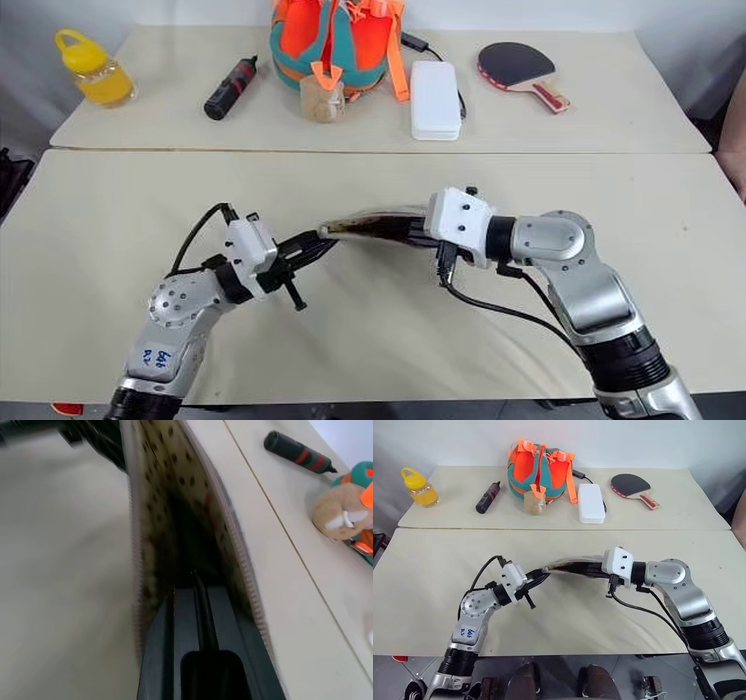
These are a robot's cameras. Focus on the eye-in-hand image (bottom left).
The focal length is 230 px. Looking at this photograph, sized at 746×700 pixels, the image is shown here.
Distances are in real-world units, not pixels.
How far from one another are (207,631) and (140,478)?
60 mm

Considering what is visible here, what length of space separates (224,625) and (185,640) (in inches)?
0.46

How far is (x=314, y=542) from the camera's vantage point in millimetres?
326

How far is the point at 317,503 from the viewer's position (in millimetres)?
355

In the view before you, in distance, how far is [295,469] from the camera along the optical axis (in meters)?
0.442

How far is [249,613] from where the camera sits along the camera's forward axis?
72 mm

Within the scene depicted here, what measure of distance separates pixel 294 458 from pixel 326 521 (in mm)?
181

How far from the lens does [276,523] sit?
0.318 meters

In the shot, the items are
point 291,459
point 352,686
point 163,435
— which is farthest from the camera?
point 291,459

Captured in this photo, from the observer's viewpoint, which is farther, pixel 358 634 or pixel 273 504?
pixel 273 504

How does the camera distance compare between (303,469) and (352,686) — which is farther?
(303,469)

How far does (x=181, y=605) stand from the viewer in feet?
0.234

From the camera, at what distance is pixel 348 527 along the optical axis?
1.077ft

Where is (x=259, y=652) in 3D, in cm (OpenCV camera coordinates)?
(2.0, 2.5, 6.1)

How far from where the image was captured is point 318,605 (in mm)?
251

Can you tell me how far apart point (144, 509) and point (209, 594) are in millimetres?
41

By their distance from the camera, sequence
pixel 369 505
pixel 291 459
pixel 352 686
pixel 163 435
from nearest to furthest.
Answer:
pixel 163 435, pixel 352 686, pixel 369 505, pixel 291 459

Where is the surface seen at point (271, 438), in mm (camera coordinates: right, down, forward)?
(162, -225, 419)

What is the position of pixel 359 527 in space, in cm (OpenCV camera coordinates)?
(25.5, -4.6, 32.9)

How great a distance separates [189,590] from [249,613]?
2.1 centimetres

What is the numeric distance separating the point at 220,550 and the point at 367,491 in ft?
1.076

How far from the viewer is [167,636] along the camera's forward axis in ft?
0.212

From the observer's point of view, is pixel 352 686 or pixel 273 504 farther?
pixel 273 504
